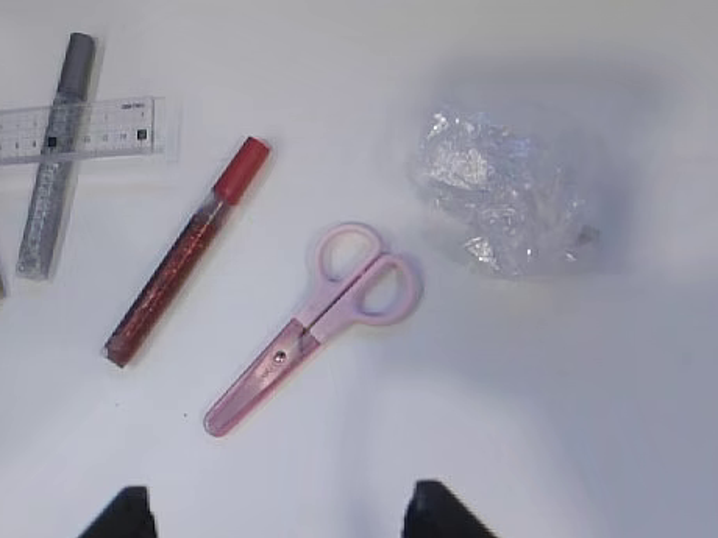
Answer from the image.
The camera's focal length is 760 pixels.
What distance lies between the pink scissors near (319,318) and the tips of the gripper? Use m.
I estimate 0.240 metres.
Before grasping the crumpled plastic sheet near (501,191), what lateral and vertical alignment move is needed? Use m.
It needs 0.097 metres right and 0.001 metres up.
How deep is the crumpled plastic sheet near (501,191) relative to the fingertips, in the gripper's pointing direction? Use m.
0.209 metres along the approach axis.
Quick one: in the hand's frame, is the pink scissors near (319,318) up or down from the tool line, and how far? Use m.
It's 0.064 metres down in the gripper's frame.
